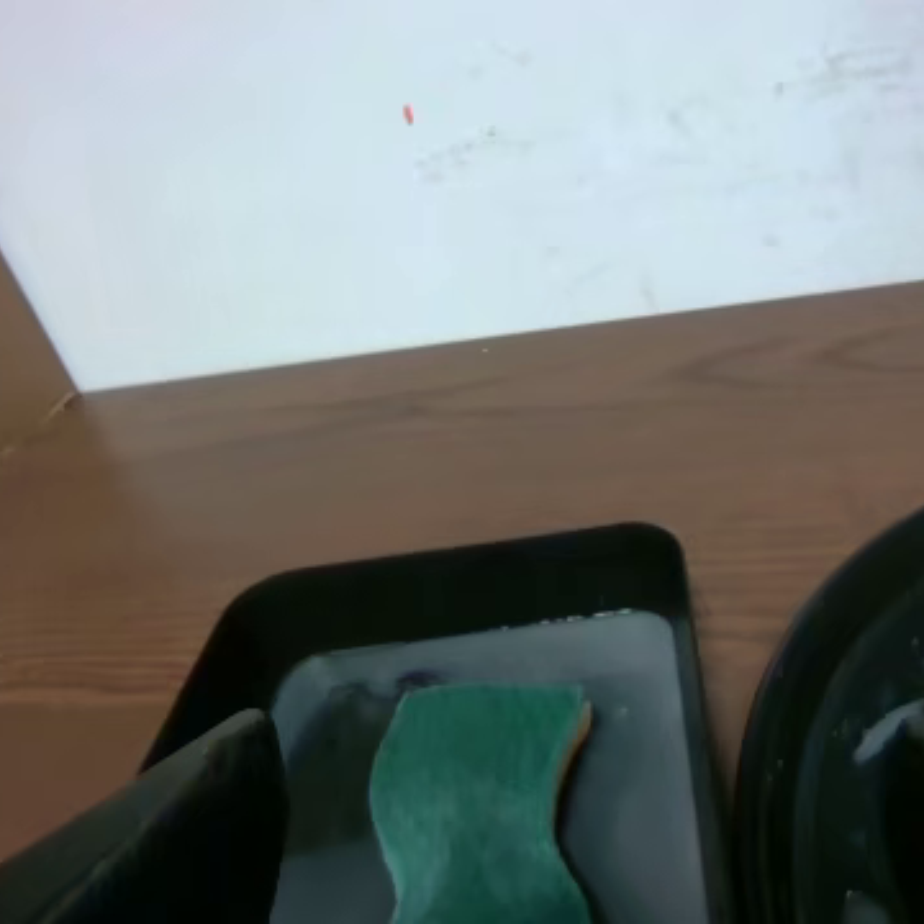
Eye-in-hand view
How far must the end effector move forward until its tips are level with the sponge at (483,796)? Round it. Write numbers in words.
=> eleven centimetres
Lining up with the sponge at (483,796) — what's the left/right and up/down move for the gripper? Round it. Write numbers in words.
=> left three centimetres; down thirteen centimetres
